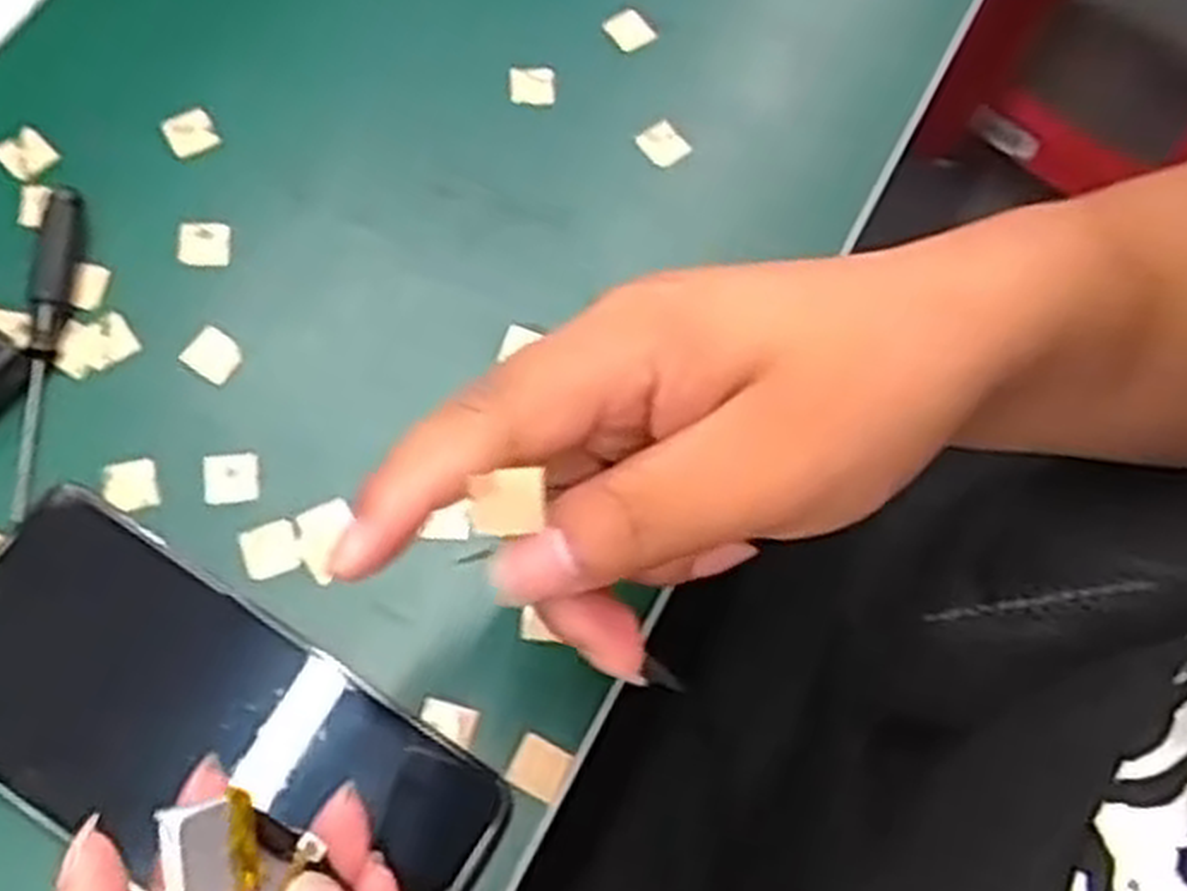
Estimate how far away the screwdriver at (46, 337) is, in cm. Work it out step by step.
Edges: (69, 189), (12, 526)
Physical size across the line of sight ~ 10.7 cm
Size in the image = sqrt((69 - 12)**2 + (526 - 189)**2) = 342 px
Focal length ~ 1220 px
Distance = focal length * physical size / size in the image = 1220 * 10.7 / 342 = 38.2 cm
